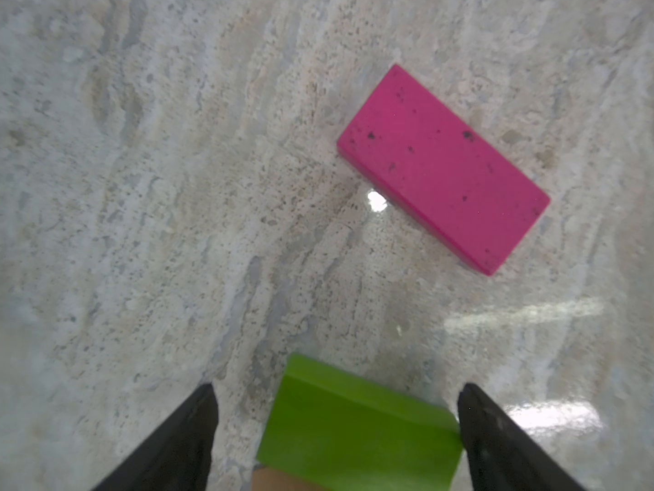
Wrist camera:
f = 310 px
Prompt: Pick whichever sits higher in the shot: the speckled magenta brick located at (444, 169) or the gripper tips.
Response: In the shot, the speckled magenta brick located at (444, 169) appears higher than the gripper tips.

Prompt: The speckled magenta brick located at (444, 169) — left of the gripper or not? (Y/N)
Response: N.

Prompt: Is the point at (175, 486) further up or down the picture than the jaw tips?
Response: The point at (175, 486) is further down in the picture.

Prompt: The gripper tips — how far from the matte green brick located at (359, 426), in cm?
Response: 1 centimetre.

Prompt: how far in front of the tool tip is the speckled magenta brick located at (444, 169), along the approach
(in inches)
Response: 1 inch.

